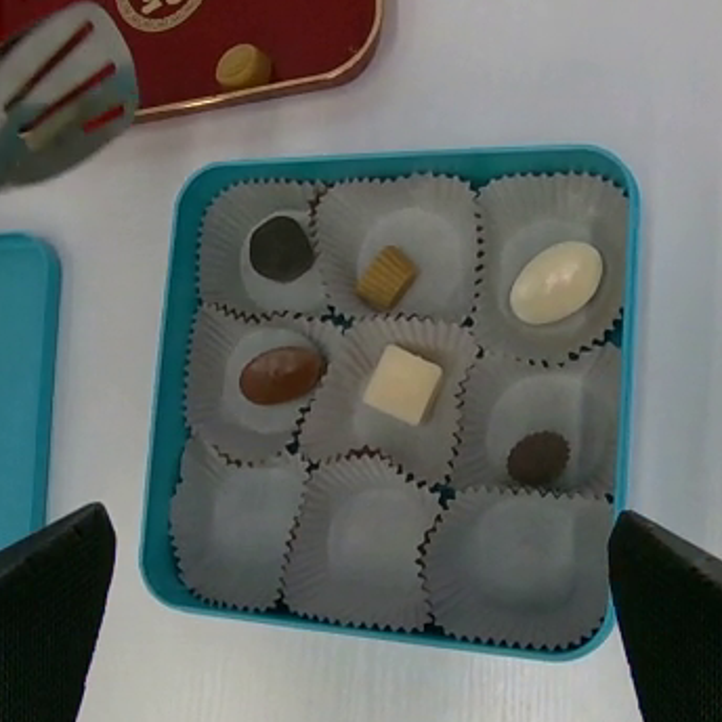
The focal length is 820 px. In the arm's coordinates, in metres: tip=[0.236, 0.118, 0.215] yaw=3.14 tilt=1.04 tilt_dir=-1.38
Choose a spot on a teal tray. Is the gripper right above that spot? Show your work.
Teal tray: at (483, 166)
Spot straight below the gripper: (514, 535)
Error right in the picture ≈ -0.005 m
Error up in the picture ≈ 0.143 m
Picture right, in the arm's axes = (cos(yaw), sin(yaw)) = (cos(3.14), sin(3.14)) = (-1.000, 0.002)
Picture up, in the arm's axes = (-sin(yaw), cos(yaw)) = (-0.002, -1.000)
Move = error right × picture right + error up × picture up = -0.005 × (-1.000, 0.002) + 0.143 × (-0.002, -1.000) = (0.005, -0.143) m
Target = tip + move = (0.236, 0.118) + (0.005, -0.143) = (0.241, -0.025) m
Distance to move = √(0.005² + (-0.143)²) = 0.143 m
Lined up (within 0.02 m)? 0.143 ≥ 0.02, so no
